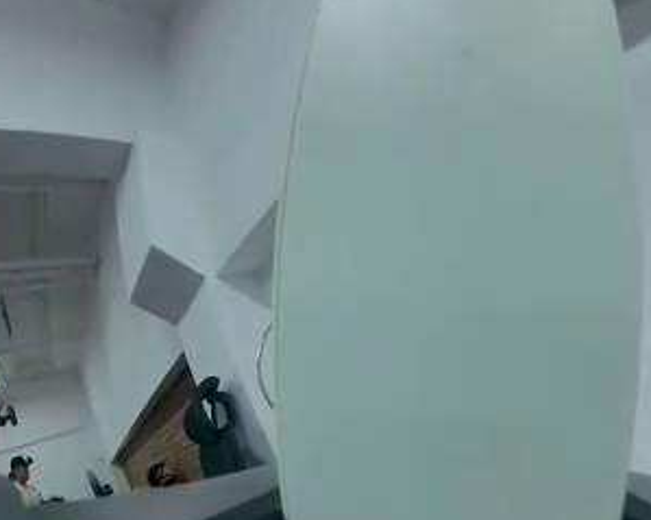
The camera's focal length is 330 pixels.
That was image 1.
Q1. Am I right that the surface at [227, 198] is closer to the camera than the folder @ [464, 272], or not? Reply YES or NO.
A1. NO

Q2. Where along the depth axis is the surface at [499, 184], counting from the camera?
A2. Approximately 61 mm.

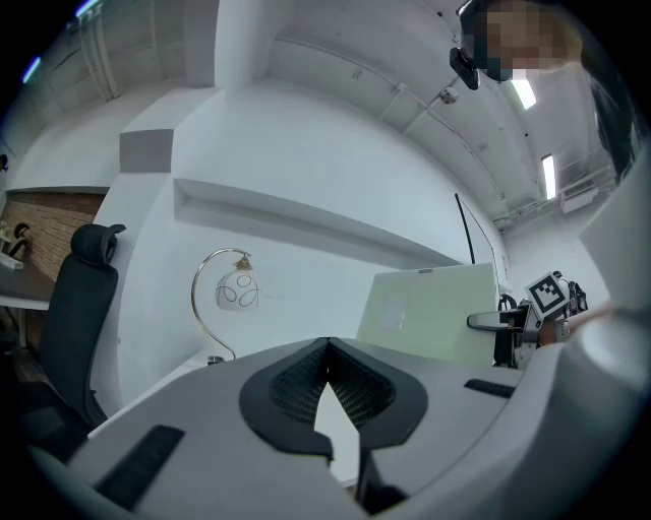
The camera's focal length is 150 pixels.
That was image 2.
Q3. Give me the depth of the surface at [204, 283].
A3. About 606 mm.

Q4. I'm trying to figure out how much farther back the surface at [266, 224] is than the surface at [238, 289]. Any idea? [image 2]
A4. 407 mm.

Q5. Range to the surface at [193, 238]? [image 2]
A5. Somewhere near 624 mm.

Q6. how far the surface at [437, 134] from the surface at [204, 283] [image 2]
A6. Roughly 2786 mm in a straight line.

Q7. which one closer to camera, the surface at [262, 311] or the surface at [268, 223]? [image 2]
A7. The surface at [262, 311] sits closer.

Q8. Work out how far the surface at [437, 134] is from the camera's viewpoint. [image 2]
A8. The depth is 1395 mm.

